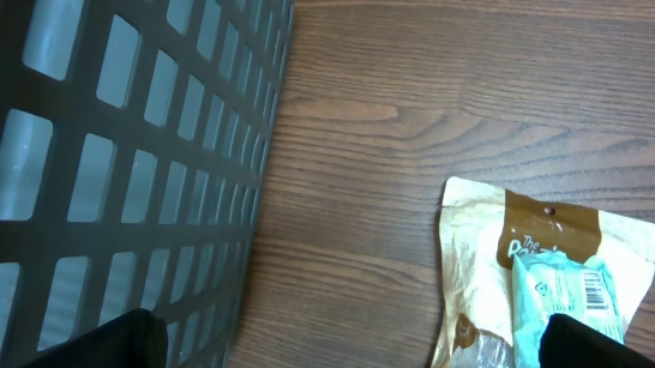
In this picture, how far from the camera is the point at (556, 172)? roughly 11.3 in
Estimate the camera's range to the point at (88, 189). roughly 4.5 in
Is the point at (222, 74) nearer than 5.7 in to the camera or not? no
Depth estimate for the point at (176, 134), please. roughly 6.2 in
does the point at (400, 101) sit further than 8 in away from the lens yes
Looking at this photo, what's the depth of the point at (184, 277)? roughly 7.3 in
